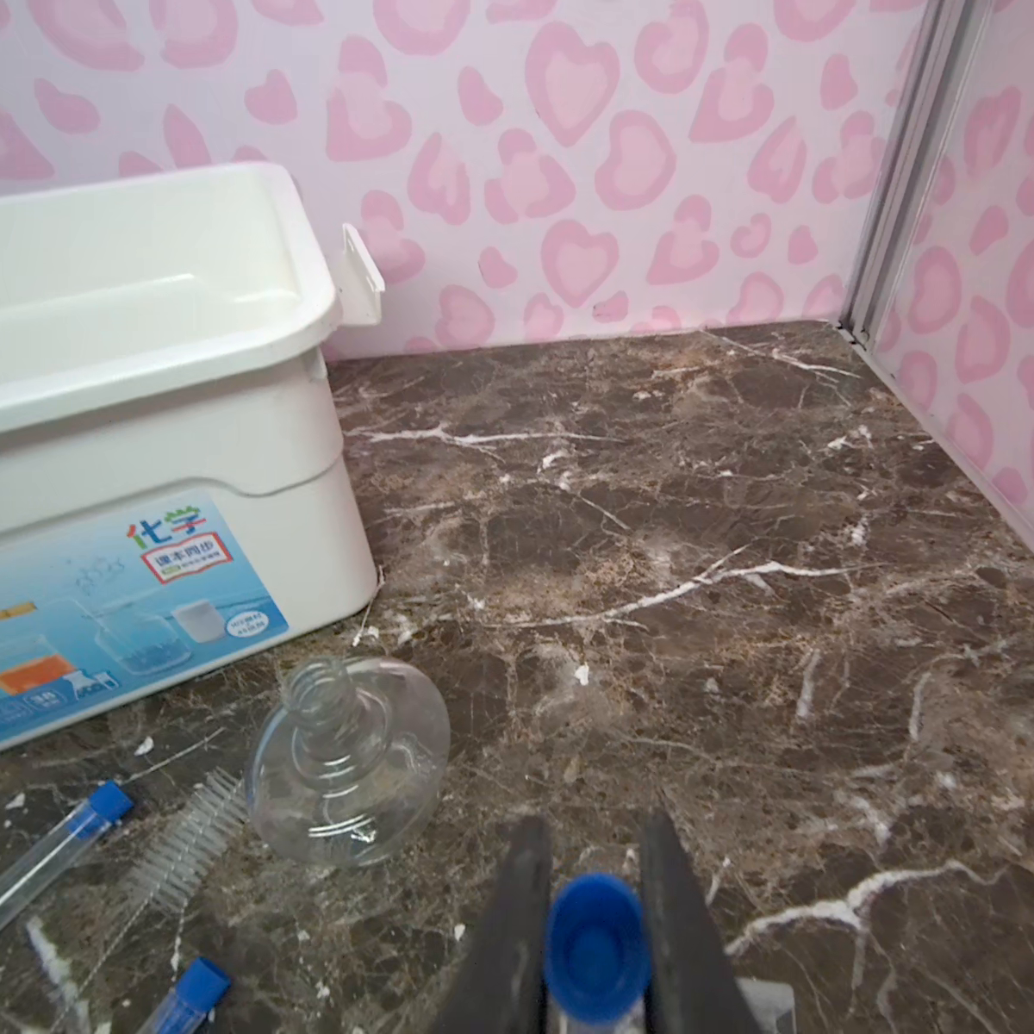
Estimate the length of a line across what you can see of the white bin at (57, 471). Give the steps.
True size: about 26.3 cm
Opposite edges: (24, 195), (96, 711)
Size in pixels = sqrt((96 - 24)^2 + (711 - 195)^2) = 521 px
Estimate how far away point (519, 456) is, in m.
0.434
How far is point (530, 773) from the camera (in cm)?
27.3
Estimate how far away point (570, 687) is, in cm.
30.4
